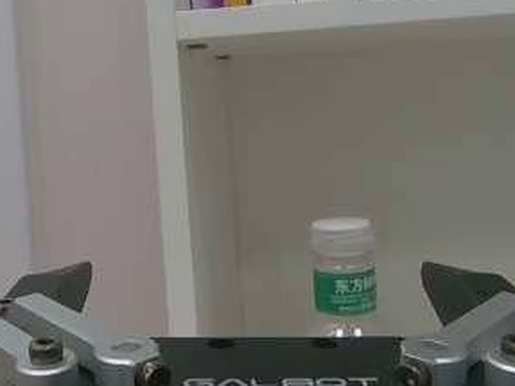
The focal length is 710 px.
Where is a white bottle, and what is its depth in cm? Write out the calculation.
Pixel: (345, 284)
Opposite edges: (313, 277), (374, 277)
Apparent span = 374 - 313 = 61 px
Real span: about 3.9 cm
Depth = focal length * real span / apparent span = 710 * 3.9 / 61 = 45.4 cm
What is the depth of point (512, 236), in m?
0.646
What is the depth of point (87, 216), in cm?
70.8
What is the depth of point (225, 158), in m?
0.627
